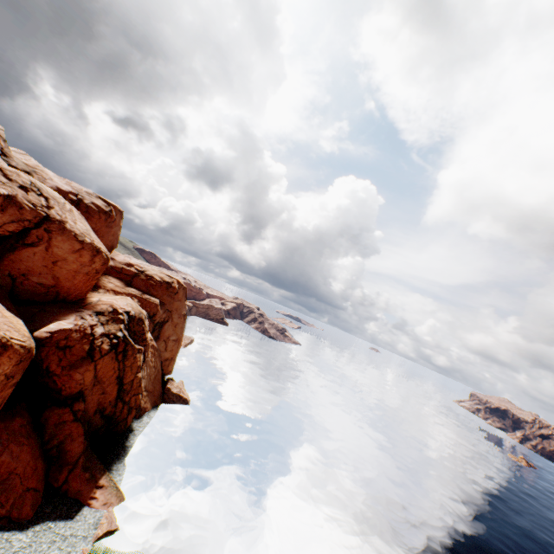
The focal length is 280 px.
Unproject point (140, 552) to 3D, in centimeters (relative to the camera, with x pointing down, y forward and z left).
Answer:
(2393, 2405, 1184)

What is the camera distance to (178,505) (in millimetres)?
29844

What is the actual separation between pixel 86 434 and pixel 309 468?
113 ft

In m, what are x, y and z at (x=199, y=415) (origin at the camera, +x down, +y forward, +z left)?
(24.29, 48.44, 13.55)

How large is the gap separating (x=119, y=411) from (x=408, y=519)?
46.4 metres

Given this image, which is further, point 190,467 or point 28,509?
point 190,467

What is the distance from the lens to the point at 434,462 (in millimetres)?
70500

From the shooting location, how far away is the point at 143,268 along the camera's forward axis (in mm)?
54188

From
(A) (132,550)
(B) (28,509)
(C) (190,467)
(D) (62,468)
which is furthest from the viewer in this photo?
(C) (190,467)

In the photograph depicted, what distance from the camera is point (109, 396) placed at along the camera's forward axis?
3312 cm

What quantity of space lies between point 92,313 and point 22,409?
35.9 feet

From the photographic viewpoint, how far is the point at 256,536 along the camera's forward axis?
30062 mm

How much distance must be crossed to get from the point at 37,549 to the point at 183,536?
11.9 meters

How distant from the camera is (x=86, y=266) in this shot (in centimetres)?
3438

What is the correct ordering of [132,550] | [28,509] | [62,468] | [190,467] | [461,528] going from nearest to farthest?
[28,509]
[132,550]
[62,468]
[190,467]
[461,528]

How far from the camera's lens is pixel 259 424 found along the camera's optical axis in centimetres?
5378

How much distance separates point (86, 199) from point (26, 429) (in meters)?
29.3

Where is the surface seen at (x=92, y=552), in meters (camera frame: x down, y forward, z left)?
(22.53, 22.64, 15.11)

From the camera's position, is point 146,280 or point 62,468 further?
point 146,280

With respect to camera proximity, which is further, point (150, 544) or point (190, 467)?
point (190, 467)

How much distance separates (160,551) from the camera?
24.7 meters

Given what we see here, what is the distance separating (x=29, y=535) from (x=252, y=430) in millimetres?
34043

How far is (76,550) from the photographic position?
22.1m
